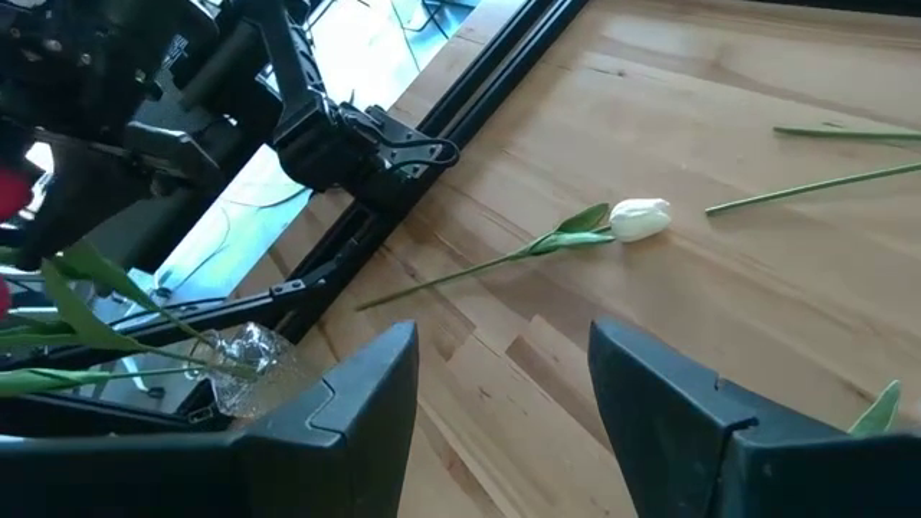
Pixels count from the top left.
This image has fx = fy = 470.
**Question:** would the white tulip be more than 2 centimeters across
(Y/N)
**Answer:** Y.

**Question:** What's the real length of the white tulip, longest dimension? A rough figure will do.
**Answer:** Approximately 5 centimeters.

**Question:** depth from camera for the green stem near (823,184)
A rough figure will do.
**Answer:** Approximately 34 centimeters.

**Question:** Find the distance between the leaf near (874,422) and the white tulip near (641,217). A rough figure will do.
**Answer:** Approximately 19 centimeters.

